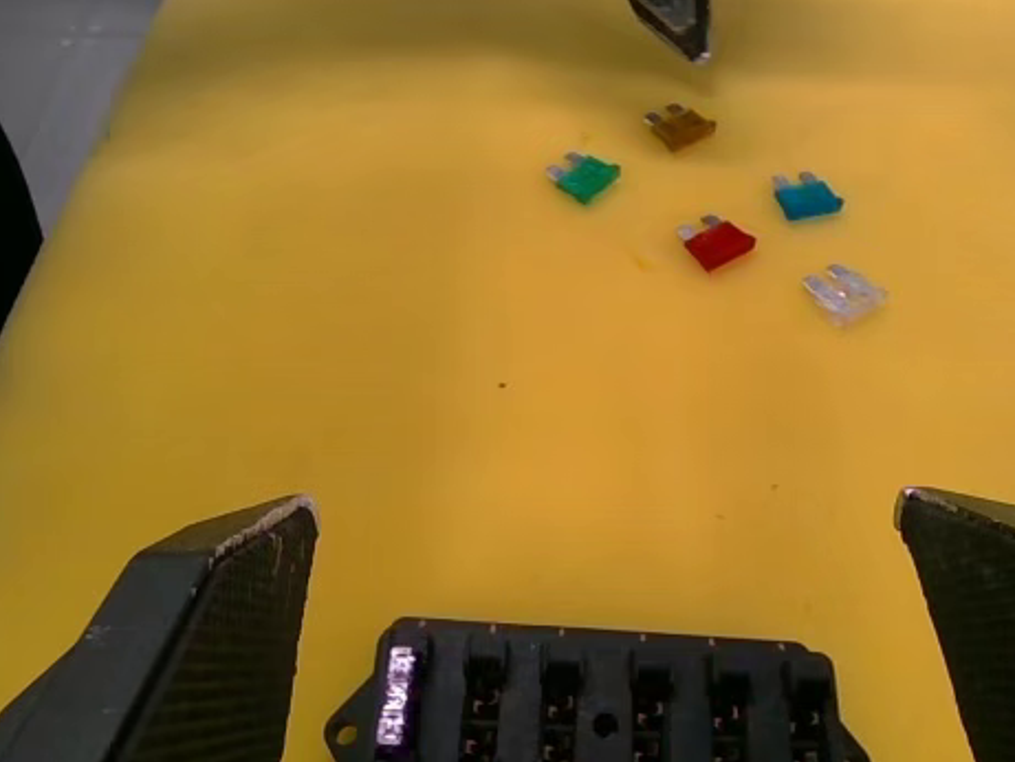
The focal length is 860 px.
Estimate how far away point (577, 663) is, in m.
0.16
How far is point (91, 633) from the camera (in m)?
0.07
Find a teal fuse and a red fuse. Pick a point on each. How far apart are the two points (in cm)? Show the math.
Teal fuse: pixel (809, 197), depth ≈ 26.9 cm
Red fuse: pixel (716, 241), depth ≈ 25.7 cm
Gap across the image ≈ 3.6 cm
Depth gap = 26.9 - 25.7 = 1.2 cm
Total distance = sqrt(gap across the image^2 + depth gap^2) = sqrt(3.6^2 + 1.2^2) = 3.8 cm
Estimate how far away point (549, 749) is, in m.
0.16
